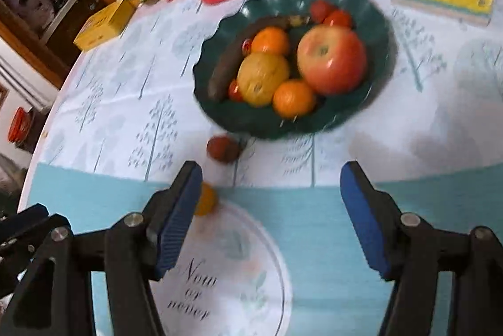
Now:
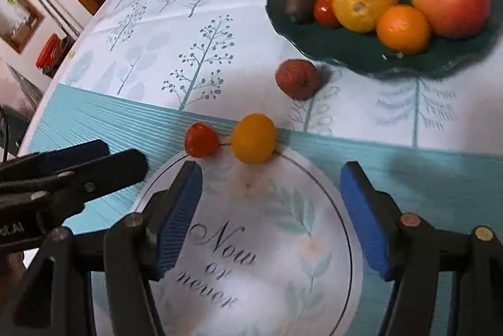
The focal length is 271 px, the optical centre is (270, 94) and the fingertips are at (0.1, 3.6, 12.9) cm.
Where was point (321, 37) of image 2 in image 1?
[236, 113]
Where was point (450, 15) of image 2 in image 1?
[328, 82]
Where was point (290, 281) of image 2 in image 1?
[242, 292]
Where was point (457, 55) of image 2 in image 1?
[337, 111]
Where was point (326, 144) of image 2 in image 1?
[250, 194]
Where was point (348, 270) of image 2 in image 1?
[279, 281]
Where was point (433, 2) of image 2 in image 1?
[314, 73]
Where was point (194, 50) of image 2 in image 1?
[148, 130]
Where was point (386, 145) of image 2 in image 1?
[292, 189]
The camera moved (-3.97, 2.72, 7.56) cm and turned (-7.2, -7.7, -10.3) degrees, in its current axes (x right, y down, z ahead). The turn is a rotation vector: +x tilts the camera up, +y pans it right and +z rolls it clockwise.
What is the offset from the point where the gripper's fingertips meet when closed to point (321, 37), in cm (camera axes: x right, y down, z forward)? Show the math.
In image 1: (236, 113)
Lens distortion: small
Corrected for the turn = (236, 113) rotated by (7.2, 7.7, 10.3) degrees = (273, 76)
Parallax in x = 273 - 321 = -48 px
Pixels from centre = 273 - 270 = 3 px
Depth = (focal length × move right - pixels from centre × move ahead) / parallax = (271 × (-3.97) - 3 × 7.56) / (-48) = (-1075.87 - 22.68) / (-48) = -1098.55 / (-48) = 22.9 cm
Right of the camera = (x - centre x) × depth / focal length = (321 - 270) × 22.9 / 271 = 4.3 cm
Down from the camera = (y - centre y) × depth / focal length = (37 - 94) × 22.9 / 271 = -4.8 cm
From the fingertips = (right, down, depth) - fingertips = (4.3, -4.8, 22.9) - (0.1, 3.6, 12.9) = (4.2, -8.4, 10.0) cm
Between the fingers? no
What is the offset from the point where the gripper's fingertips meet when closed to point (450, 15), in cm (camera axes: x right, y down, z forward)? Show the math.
In image 1: (328, 82)
Lens distortion: too large to triangulate
Depth ≈ 15.5 cm
Right of the camera ≈ 12.7 cm
Down from the camera ≈ -5.6 cm
From the fingertips = (right, down, depth) - fingertips = (12.7, -5.6, 15.5) - (0.1, 3.6, 12.9) = (12.6, -9.2, 2.6) cm
Between the fingers? no
